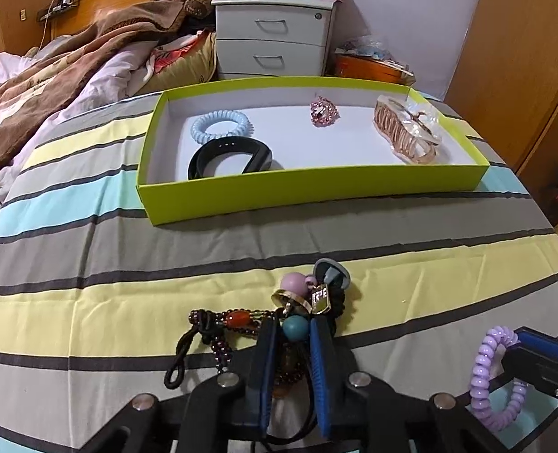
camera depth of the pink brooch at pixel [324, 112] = 26.1 cm
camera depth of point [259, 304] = 14.0 cm
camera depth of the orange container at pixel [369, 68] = 99.4 cm
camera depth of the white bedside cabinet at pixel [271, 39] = 79.0 cm
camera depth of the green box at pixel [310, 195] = 17.9 cm
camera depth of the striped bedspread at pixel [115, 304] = 13.3 cm
